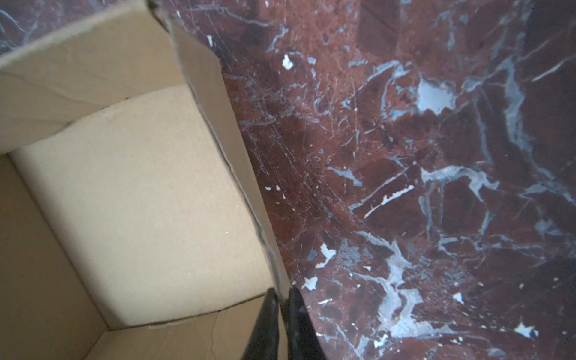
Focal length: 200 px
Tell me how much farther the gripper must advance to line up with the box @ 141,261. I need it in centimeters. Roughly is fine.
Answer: 4 centimeters
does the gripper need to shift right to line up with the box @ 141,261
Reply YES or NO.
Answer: NO
